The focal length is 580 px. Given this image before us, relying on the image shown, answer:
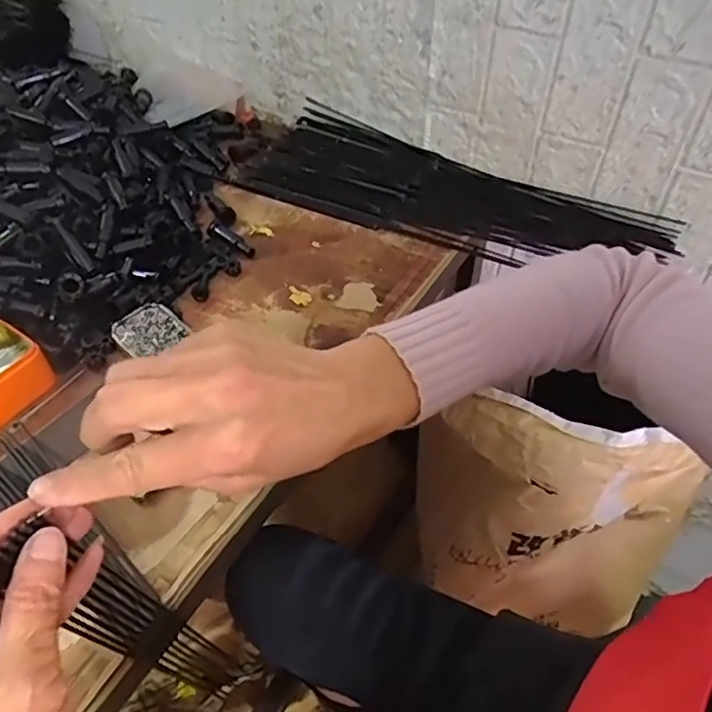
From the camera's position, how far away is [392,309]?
62.4 cm

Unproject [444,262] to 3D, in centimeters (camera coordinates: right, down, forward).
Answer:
(10.0, -10.6, 66.2)

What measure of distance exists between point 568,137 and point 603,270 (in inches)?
13.27

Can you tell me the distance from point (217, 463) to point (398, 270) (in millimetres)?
455

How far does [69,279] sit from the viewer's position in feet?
1.891

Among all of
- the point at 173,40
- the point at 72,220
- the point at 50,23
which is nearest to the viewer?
the point at 72,220

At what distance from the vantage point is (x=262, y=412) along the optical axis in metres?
0.245

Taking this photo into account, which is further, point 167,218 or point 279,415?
point 167,218

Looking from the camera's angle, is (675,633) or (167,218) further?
(167,218)

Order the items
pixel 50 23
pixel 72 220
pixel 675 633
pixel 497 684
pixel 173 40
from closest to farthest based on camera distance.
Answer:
pixel 675 633 → pixel 497 684 → pixel 72 220 → pixel 173 40 → pixel 50 23

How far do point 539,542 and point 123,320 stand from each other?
0.591 meters

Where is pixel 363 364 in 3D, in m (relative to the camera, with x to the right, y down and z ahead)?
(0.004, 0.004, 0.303)

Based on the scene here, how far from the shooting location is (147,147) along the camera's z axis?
2.500 ft

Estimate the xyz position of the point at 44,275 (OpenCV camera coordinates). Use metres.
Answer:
(-0.333, -0.086, 0.623)

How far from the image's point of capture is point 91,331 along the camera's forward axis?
1.965 ft

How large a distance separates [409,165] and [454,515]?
1.568 ft

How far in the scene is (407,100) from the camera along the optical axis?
721 millimetres

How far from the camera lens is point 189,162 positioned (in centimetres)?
75.1

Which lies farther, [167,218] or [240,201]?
[240,201]

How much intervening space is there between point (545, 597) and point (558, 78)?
0.798 metres

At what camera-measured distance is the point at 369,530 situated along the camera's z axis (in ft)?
3.680

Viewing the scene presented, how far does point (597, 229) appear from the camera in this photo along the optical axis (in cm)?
68.7

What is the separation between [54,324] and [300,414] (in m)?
0.430
